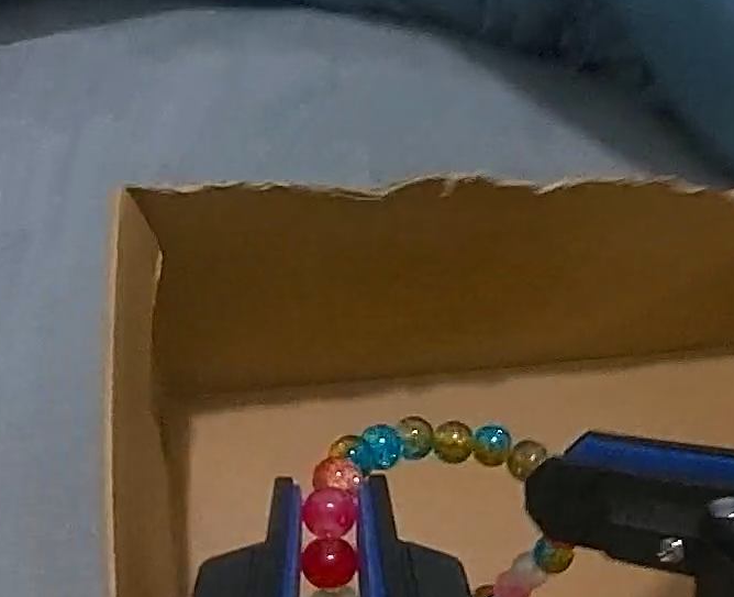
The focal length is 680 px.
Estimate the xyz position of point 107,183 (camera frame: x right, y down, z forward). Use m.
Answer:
(-0.132, -0.061, 0.327)

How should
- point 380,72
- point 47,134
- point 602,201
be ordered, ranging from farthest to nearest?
point 380,72, point 47,134, point 602,201

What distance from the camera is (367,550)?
9.9cm

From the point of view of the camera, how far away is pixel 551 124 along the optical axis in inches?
16.48

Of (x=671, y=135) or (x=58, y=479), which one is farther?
(x=671, y=135)

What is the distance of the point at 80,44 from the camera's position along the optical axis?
1.325 feet

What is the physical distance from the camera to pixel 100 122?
0.36 meters

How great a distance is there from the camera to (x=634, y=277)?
254mm

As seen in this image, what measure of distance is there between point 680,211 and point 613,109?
0.816 ft

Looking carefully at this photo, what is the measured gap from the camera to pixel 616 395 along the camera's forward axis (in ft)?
0.94

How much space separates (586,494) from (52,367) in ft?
0.71

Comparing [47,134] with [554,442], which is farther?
[47,134]

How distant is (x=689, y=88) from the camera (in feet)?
1.18

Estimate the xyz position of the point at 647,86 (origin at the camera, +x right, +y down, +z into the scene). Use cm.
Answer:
(19.8, -15.0, 43.3)

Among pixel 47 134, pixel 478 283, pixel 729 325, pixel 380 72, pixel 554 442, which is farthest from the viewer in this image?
pixel 380 72

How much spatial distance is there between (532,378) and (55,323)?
206 mm

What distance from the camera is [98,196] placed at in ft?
1.05

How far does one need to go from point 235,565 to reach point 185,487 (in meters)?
0.15

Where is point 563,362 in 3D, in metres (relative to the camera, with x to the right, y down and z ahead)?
(0.087, 0.027, 0.292)

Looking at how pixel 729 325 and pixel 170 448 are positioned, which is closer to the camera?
pixel 170 448

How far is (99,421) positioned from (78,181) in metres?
0.14

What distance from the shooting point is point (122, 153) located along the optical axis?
0.34 m

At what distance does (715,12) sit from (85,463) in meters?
0.37
